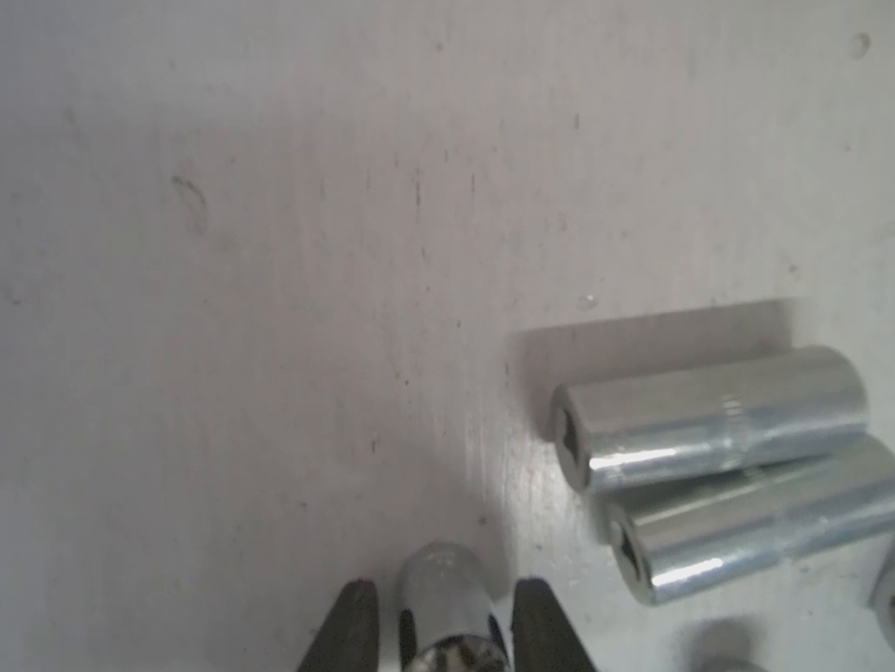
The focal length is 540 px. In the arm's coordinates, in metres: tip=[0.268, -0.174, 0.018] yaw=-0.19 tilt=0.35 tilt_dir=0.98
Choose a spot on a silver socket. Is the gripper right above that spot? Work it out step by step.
Silver socket: pixel (771, 410)
Going straight down, the gripper lands at: (409, 585)
Error right in the image ≈ 0.057 m
Error up in the image ≈ 0.031 m
Image right, in the arm's axes = (cos(yaw), sin(yaw)) = (cos(-0.19), sin(-0.19)) = (0.982, -0.189)
Image up, in the arm's axes = (-sin(yaw), cos(yaw)) = (0.189, 0.982)
Move = error right × image right + error up × image up = 0.057 × (0.982, -0.189) + 0.031 × (0.189, 0.982) = (0.062, 0.020) m
New position = tip + move = (0.268, -0.174) + (0.062, 0.020) = (0.330, -0.154) m
Distance to move = √(0.062² + 0.020²) = 0.065 m
Lined up (within 0.02 m)? 0.065 ≥ 0.02, so no
